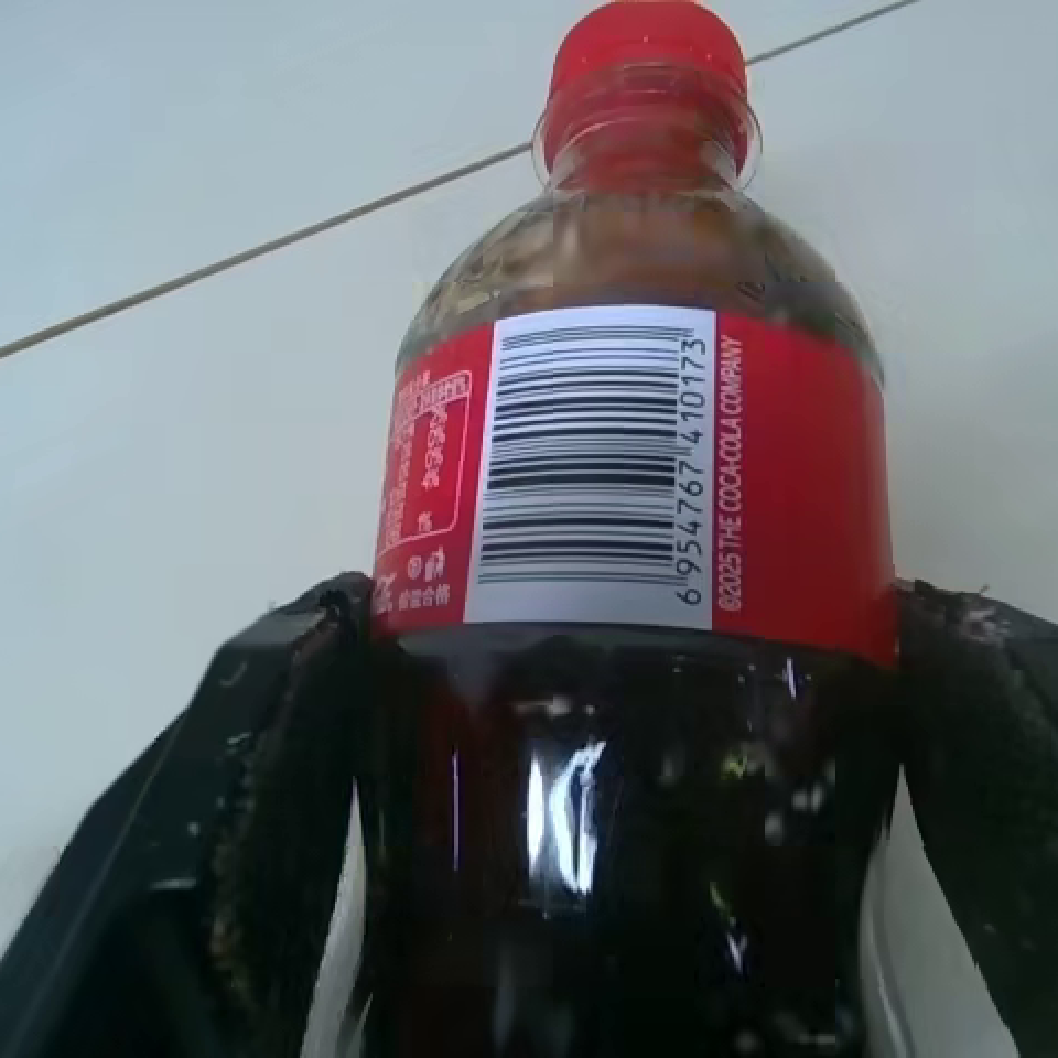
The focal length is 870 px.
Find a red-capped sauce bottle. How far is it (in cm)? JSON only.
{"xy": [629, 787], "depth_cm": 7.1}
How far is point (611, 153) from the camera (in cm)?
10.0
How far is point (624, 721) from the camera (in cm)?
7.1
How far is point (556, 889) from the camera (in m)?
0.071
